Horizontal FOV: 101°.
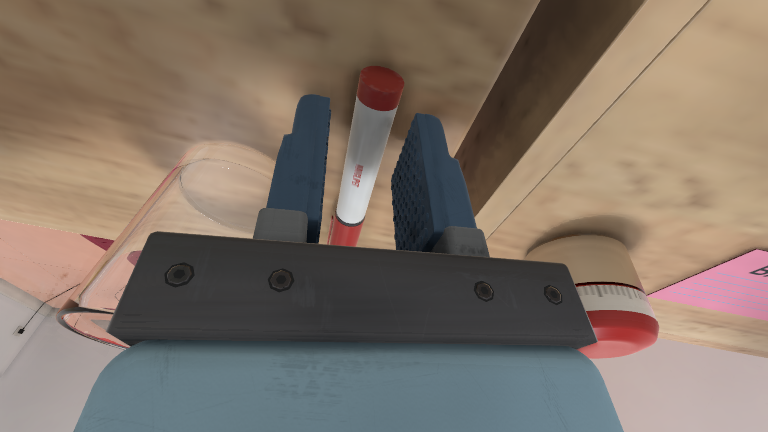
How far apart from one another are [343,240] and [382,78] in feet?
0.34

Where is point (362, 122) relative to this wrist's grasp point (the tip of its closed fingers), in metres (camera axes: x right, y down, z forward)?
(-0.001, -0.009, 0.000)

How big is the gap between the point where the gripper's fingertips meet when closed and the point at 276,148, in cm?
6.1

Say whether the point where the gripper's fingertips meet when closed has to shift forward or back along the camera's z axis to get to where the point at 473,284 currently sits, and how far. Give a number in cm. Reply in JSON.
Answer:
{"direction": "back", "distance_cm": 5.7}

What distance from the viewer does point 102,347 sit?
3289mm

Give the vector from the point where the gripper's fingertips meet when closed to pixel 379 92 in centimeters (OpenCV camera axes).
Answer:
(0.6, -1.6, -1.3)

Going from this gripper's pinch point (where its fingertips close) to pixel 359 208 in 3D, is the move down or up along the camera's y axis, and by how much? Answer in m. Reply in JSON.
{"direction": "down", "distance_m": 0.025}

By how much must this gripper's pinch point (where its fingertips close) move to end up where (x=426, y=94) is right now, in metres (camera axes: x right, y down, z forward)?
(0.025, -0.022, 0.005)

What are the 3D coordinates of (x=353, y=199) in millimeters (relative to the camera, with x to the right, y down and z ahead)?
(-16, -9, 165)

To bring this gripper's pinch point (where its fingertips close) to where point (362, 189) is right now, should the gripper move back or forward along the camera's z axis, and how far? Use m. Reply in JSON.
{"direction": "forward", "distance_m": 0.031}

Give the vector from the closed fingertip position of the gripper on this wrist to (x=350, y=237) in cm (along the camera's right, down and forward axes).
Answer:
(-1.3, 4.2, 6.7)

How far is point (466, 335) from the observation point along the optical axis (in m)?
0.06

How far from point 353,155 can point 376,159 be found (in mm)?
11

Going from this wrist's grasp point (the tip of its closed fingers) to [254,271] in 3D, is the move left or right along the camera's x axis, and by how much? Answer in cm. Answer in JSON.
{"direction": "left", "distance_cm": 1.7}

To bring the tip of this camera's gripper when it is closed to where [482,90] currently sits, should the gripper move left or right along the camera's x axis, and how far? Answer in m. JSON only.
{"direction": "right", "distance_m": 0.048}

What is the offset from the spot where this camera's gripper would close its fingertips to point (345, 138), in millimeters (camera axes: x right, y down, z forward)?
(-11, -9, 28)

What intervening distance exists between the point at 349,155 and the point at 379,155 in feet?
0.05

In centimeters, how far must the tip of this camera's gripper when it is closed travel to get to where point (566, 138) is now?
9.2

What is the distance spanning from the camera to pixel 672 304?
0.26 meters

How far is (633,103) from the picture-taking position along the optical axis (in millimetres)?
127
